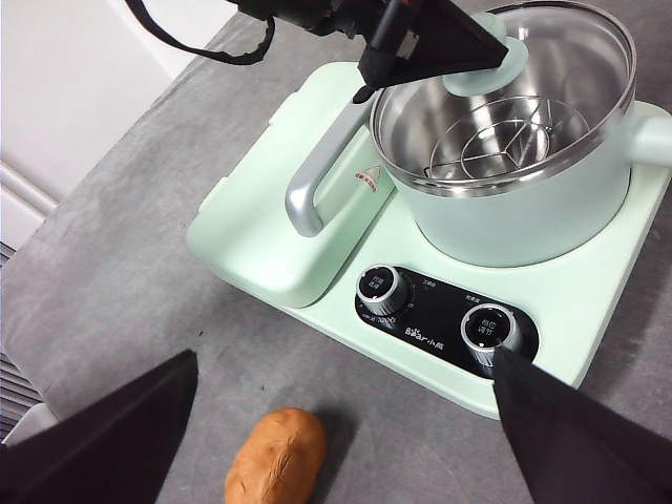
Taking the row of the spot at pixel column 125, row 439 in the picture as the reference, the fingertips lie above it.
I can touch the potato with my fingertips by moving 47mm to the left, 181mm down and 143mm forward.
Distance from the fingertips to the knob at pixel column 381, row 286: 213mm.
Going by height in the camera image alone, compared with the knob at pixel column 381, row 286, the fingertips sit lower.
